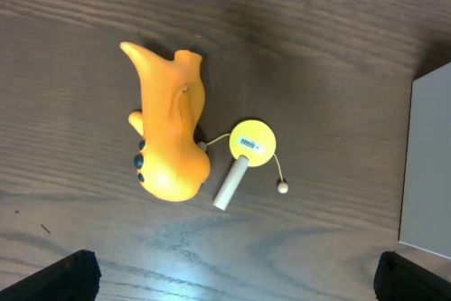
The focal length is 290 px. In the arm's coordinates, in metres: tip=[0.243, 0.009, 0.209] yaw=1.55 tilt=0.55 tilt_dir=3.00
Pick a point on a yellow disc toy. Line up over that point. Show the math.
Yellow disc toy: pixel (252, 143)
Going straight down, the gripper lands at: (215, 213)
Error right in the picture ≈ 0.037 m
Error up in the picture ≈ 0.075 m
Picture right, in the arm's axes = (cos(yaw), sin(yaw)) = (cos(1.55), sin(1.55)) = (0.021, 1.000)
Picture up, in the arm's axes = (-sin(yaw), cos(yaw)) = (-1.000, 0.021)
Move = error right × picture right + error up × picture up = 0.037 × (0.021, 1.000) + 0.075 × (-1.000, 0.021) = (-0.074, 0.039) m
Goal = tip + move = (0.243, 0.009) + (-0.074, 0.039) = (0.169, 0.048) m
Length of the move = √((-0.074)² + 0.039²) = 0.084 m
Lined up to begin with (within 0.02 m)? 0.084 ≥ 0.02, so no
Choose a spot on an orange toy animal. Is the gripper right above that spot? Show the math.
Orange toy animal: pixel (167, 126)
Going straight down, the gripper lands at: (215, 213)
Error right in the picture ≈ -0.045 m
Error up in the picture ≈ 0.078 m
Picture right, in the arm's axes = (cos(yaw), sin(yaw)) = (cos(1.55), sin(1.55)) = (0.021, 1.000)
Picture up, in the arm's axes = (-sin(yaw), cos(yaw)) = (-1.000, 0.021)
Move = error right × picture right + error up × picture up = -0.045 × (0.021, 1.000) + 0.078 × (-1.000, 0.021) = (-0.079, -0.043) m
Goal = tip + move = (0.243, 0.009) + (-0.079, -0.043) = (0.164, -0.034) m
Length of the move = √((-0.079)² + (-0.043)²) = 0.090 m
Lined up (within 0.02 m)? 0.090 ≥ 0.02, so no
